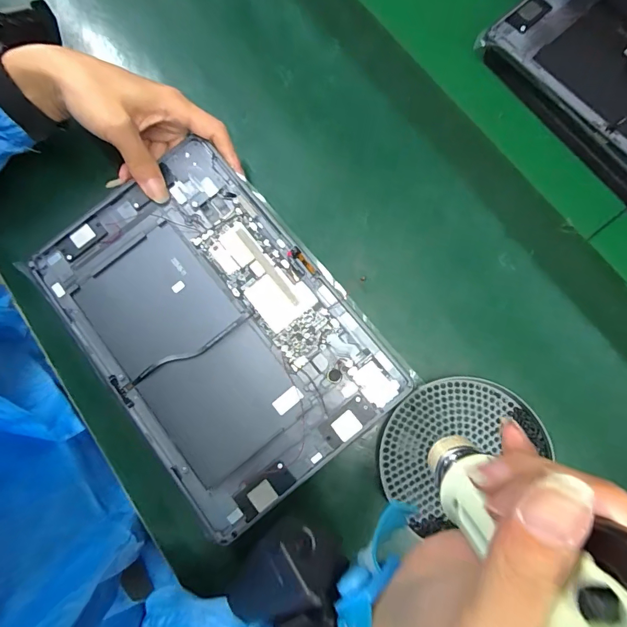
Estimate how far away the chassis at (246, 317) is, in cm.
30.1
